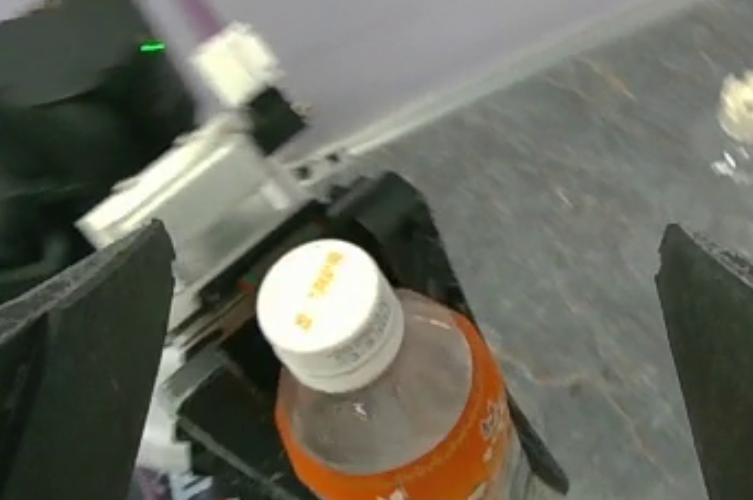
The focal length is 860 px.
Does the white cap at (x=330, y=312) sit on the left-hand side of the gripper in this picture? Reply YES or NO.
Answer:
YES
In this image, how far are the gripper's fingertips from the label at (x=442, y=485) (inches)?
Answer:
4.2 in
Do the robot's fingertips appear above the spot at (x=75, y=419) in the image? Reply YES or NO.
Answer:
YES
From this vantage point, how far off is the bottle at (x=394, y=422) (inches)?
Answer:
8.5 in
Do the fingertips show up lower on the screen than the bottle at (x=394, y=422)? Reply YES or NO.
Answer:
NO
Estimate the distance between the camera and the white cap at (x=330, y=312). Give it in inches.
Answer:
7.6 in
